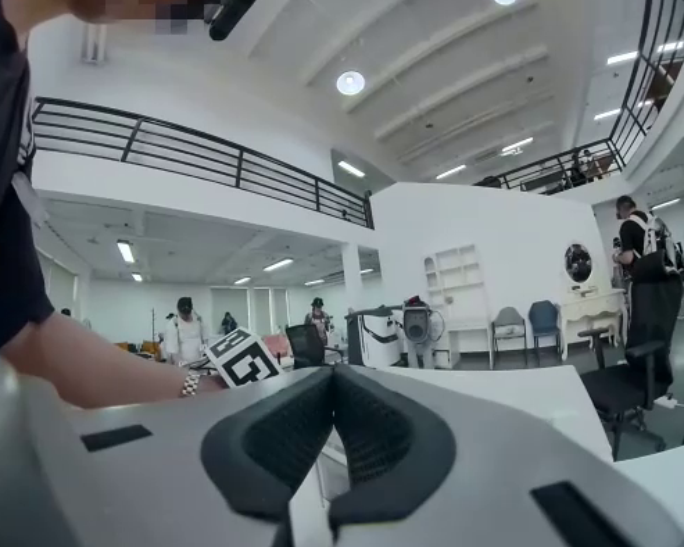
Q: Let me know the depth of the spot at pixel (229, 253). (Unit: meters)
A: approx. 3.606 m
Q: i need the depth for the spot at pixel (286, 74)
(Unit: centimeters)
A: approx. 335.7 cm
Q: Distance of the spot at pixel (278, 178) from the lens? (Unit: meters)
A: approx. 3.154 m
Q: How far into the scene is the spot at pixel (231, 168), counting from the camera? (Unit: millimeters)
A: approx. 2578 mm
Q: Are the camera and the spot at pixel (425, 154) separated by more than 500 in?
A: nope
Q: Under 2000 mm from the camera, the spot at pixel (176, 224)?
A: nope
